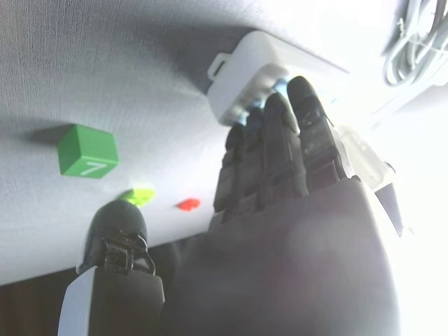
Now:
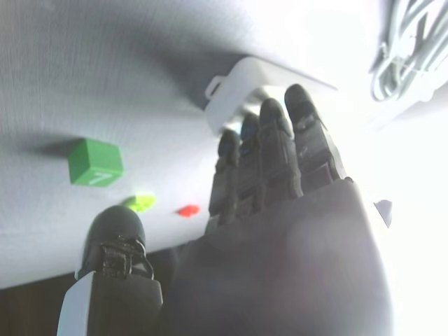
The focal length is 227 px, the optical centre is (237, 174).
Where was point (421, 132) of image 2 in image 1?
[428, 121]
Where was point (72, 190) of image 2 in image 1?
[63, 182]
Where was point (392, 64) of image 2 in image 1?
[408, 44]
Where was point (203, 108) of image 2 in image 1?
[205, 92]
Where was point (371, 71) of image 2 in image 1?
[384, 52]
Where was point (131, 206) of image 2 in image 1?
[129, 200]
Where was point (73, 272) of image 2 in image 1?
[73, 267]
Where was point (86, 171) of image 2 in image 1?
[77, 160]
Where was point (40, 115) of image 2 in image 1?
[22, 97]
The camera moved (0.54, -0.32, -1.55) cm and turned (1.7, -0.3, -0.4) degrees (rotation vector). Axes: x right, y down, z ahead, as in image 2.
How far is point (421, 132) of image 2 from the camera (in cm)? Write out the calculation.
In image 1: (428, 121)
Lens distortion: small
With the camera's turn undone = (428, 121) rotated by (-1.7, 0.3, 0.4) degrees = (429, 129)
Parallax in x = 429 - 421 = 8 px, too small to triangulate
Depth ~ 43.8 cm
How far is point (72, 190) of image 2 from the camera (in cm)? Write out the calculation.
In image 1: (63, 182)
Lens distortion: small
With the camera's turn undone = (63, 182) rotated by (-1.7, 0.3, 0.4) degrees = (65, 187)
Parallax in x = 65 - 72 = -7 px, too small to triangulate
Depth ~ 23.8 cm
